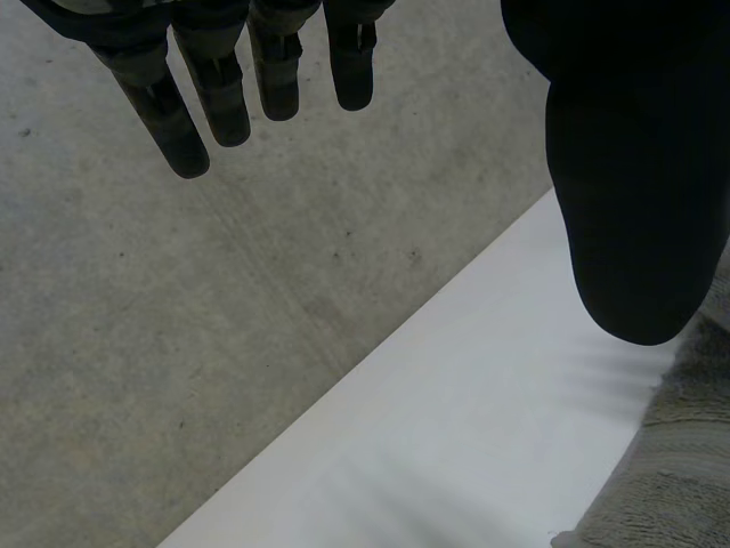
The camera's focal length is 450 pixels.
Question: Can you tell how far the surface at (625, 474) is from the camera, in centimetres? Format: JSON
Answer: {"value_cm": 26.6}

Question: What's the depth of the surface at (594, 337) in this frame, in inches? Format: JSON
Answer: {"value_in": 15.9}

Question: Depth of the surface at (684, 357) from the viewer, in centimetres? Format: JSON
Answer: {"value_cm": 32.3}

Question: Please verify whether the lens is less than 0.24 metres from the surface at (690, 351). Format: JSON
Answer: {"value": false}

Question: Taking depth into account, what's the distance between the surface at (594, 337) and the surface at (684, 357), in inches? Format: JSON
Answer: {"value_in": 3.3}

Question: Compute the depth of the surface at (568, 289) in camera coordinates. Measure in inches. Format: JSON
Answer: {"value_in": 19.9}

